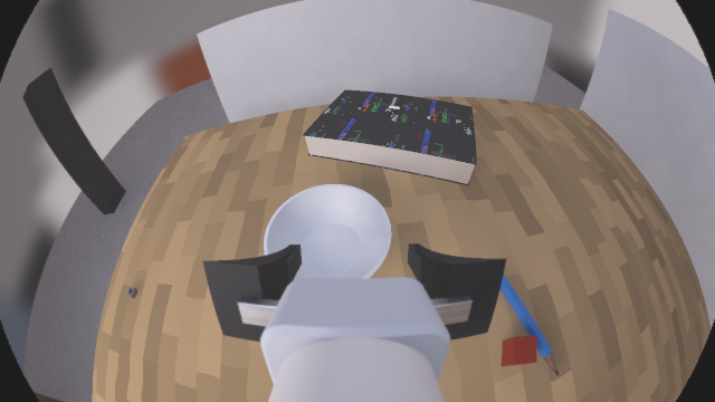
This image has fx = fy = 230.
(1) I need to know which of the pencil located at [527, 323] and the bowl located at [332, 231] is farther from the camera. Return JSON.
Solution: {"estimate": "bowl"}
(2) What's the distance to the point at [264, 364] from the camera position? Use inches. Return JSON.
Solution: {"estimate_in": 5.6}
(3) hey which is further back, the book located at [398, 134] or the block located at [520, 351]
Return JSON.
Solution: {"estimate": "book"}
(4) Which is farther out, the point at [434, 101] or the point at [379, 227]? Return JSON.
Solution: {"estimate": "point at [434, 101]"}
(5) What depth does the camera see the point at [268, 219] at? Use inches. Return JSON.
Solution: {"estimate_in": 9.2}
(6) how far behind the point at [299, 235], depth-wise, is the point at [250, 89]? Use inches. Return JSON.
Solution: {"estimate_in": 13.4}
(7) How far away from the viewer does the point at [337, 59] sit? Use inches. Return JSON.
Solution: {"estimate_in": 20.4}
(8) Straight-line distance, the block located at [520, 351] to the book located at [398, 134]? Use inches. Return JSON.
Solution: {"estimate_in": 9.6}
